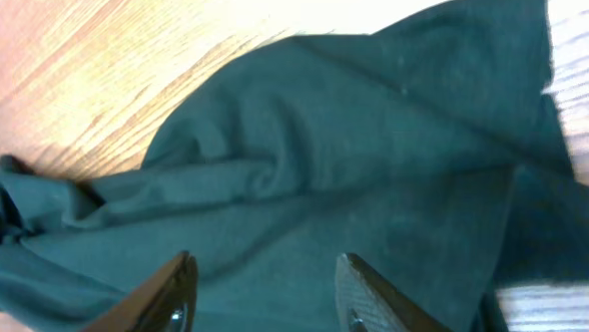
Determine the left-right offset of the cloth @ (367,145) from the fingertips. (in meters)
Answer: right: 0.057
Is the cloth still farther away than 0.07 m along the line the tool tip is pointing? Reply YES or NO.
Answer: YES
